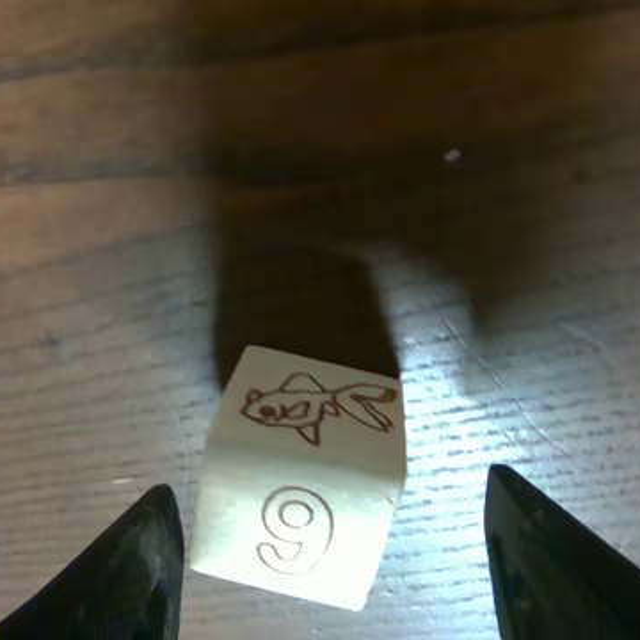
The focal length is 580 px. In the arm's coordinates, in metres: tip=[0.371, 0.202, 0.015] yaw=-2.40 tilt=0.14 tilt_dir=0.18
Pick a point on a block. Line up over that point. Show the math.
Block: at (304, 473)
Spot straight below the gripper: (314, 528)
Error right in the image ~ -0.002 m
Error up in the image ~ 0.010 m
Image right, in the arm's axes = (cos(yaw), sin(yaw)) = (cos(-2.40), sin(-2.40)) = (-0.737, -0.675)
Image up, in the arm's axes = (-sin(yaw), cos(yaw)) = (0.675, -0.737)
Move = error right * image right + error up * image up = -0.002 * (-0.737, -0.675) + 0.010 * (0.675, -0.737) = (0.008, -0.006) m
Target = tip + move = (0.371, 0.202) + (0.008, -0.006) = (0.379, 0.196) m
Distance to move = sqrt(0.008**2 + (-0.006)**2) = 0.010 m
Lined up to begin with (within 0.02 m)? 0.010 < 0.02, so yes
